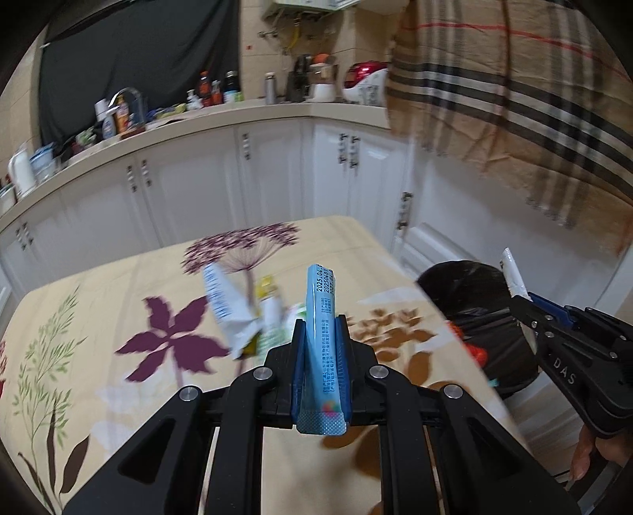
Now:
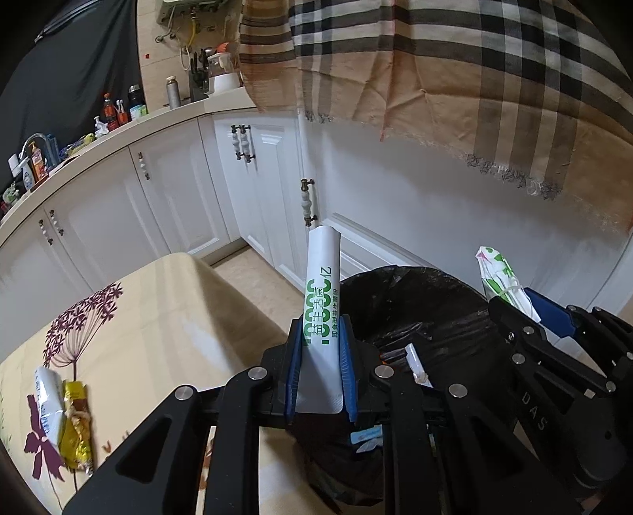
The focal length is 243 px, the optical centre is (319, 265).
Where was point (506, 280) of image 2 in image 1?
moved
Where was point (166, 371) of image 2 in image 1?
[368, 277]
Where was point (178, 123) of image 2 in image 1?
[283, 118]
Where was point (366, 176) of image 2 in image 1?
[456, 199]
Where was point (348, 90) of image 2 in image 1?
[462, 140]
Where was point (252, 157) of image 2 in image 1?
[355, 164]
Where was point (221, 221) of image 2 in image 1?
[300, 213]
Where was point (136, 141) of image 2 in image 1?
[241, 123]
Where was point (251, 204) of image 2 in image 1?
[338, 203]
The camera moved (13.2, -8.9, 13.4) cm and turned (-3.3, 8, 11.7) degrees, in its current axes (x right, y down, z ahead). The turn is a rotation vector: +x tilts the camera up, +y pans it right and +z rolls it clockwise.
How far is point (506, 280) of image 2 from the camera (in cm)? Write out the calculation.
In image 1: it moved, so can't triangulate
Estimated depth ≈ 13.0 cm
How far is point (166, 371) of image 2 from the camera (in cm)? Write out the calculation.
In image 1: (368, 277)
Lens distortion: too large to triangulate
Estimated depth ≈ 14.2 cm
